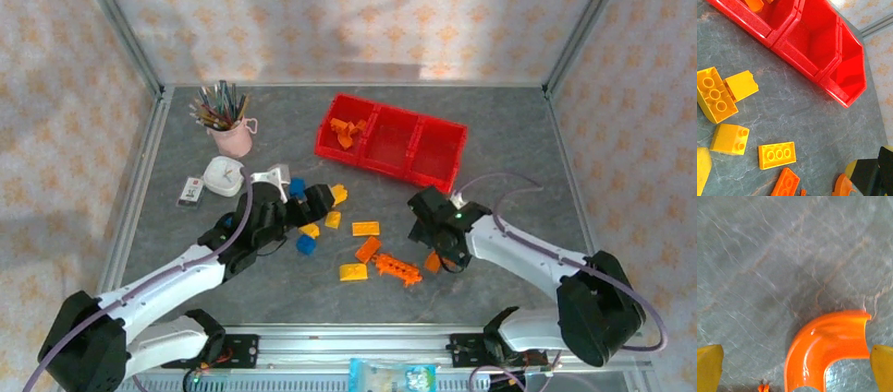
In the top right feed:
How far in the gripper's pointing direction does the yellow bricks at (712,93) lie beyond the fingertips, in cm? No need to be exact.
12 centimetres
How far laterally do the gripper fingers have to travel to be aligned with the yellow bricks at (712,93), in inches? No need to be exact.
left 4 inches
